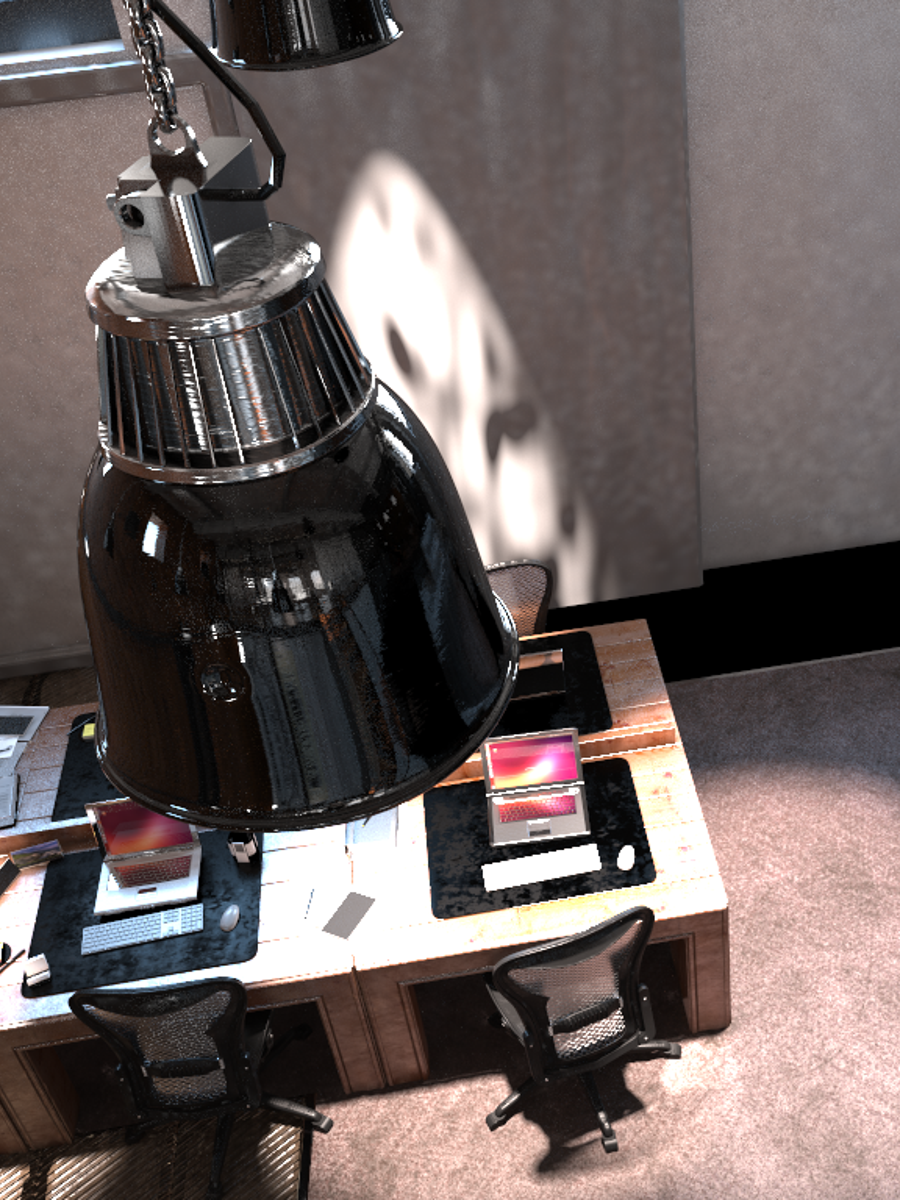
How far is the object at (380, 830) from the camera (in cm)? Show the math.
Edge pixels: (345, 846), (424, 822)
Actual size ≈ 32.9 cm
Apparent size = sqrt((424 - 345)^2 + (846 - 822)^2) = 83 px
Focal length ≈ 1390 px
Distance from the camera = focal length * actual size / apparent size = 1390 * 32.9 / 83 = 551.0 cm
